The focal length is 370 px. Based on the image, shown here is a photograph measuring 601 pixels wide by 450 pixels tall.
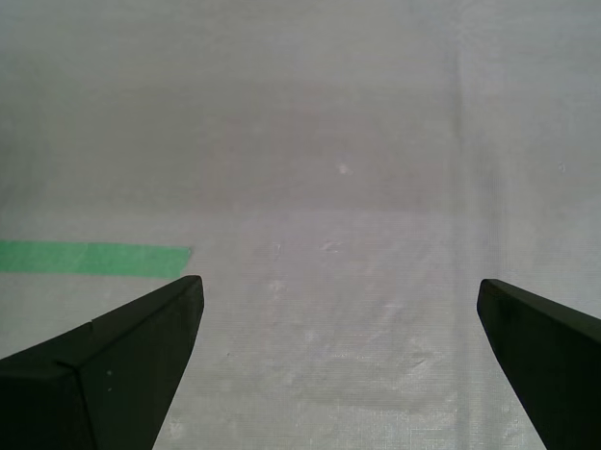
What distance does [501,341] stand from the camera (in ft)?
0.31

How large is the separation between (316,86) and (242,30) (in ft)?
0.20

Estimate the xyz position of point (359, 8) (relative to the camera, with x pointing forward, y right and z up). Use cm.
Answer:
(24.2, 3.9, 14.3)

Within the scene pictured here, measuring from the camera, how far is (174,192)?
8.97 inches

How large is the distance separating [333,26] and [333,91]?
4.6cm

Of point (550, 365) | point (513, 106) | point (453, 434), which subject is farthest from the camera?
point (513, 106)

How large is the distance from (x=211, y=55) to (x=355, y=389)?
0.22m

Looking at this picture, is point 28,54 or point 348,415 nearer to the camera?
point 348,415

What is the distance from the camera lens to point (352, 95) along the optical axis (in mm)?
235

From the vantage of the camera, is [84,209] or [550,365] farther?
[84,209]

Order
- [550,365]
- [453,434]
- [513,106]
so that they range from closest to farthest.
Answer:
1. [550,365]
2. [453,434]
3. [513,106]

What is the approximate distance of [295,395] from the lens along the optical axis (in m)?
0.21

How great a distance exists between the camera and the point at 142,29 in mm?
242

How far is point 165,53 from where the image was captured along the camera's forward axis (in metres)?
0.24

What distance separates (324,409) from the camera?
21.0cm

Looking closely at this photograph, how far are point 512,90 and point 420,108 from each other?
62 mm

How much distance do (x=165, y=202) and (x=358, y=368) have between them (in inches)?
5.96

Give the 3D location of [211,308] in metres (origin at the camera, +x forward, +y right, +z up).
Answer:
(0.219, -0.052, -0.049)

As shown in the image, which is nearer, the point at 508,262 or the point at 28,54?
the point at 508,262

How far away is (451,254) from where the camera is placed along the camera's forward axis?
22.1 centimetres

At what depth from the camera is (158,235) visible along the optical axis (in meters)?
0.23

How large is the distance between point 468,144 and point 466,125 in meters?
0.01

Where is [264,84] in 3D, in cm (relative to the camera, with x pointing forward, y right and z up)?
(23.7, -2.3, 9.0)
